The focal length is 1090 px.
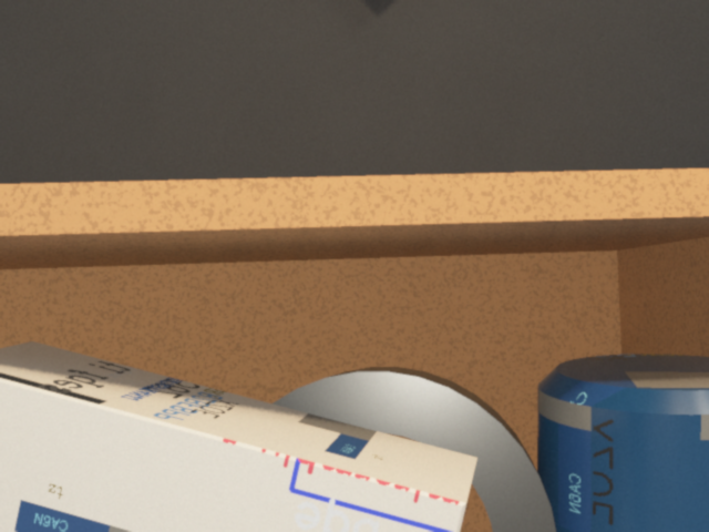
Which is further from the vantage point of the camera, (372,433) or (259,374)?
(259,374)

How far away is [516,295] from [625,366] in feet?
0.528

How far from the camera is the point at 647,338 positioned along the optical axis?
1.626ft

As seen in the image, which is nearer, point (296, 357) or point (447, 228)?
point (447, 228)

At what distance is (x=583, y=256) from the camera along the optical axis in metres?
0.529

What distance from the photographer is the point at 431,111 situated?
0.527m

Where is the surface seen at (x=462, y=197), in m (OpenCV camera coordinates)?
(0.030, -0.019, 0.303)

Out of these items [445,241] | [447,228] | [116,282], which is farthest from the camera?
[116,282]

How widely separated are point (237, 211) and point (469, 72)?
26.2 centimetres

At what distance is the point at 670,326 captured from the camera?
469 millimetres

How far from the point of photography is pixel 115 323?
0.504m

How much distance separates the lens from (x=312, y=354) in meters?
0.513

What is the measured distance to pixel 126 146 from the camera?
510 millimetres

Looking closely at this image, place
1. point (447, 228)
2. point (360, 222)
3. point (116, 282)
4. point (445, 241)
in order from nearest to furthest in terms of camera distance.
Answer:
point (360, 222) → point (447, 228) → point (445, 241) → point (116, 282)

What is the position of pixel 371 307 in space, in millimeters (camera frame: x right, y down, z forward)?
(8, 20, 517)

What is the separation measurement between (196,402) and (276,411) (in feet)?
0.085

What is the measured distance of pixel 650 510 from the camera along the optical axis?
1.054 feet

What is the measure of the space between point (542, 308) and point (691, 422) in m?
0.211

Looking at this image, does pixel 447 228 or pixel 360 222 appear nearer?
pixel 360 222

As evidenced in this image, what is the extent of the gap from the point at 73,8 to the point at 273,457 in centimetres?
30.5

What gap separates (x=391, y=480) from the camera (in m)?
0.281

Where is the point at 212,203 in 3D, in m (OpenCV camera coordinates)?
(-0.039, -0.017, 0.295)

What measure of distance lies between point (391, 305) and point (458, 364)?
43mm
